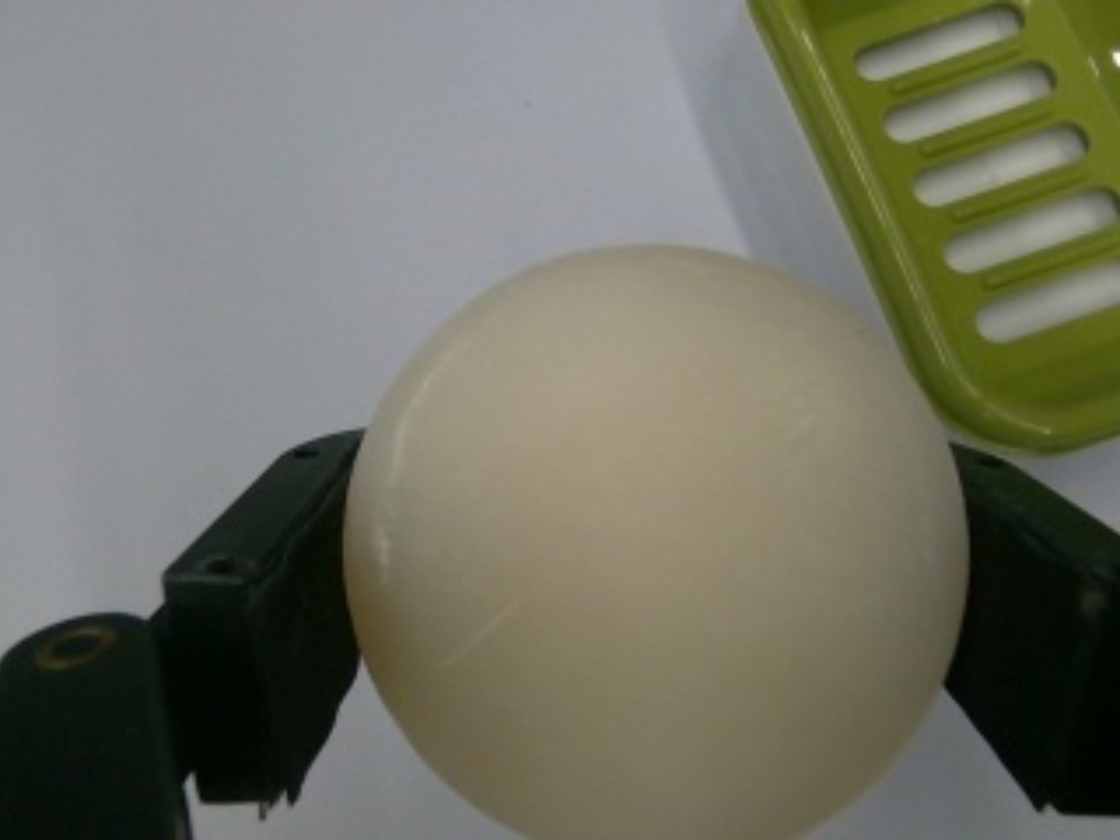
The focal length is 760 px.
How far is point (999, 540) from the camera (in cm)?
7.6
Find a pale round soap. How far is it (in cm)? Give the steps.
Pixel: (656, 533)
Endpoints: (348, 542), (964, 542)
Apparent size = 964 - 348 = 616 px
Actual size ≈ 6.3 cm
Distance from the camera = focal length × actual size / apparent size = 760 × 6.3 / 616 = 7.8 cm
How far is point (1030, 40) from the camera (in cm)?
18.0
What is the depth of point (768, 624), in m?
0.072
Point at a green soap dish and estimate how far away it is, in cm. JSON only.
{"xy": [1058, 138], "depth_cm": 17.8}
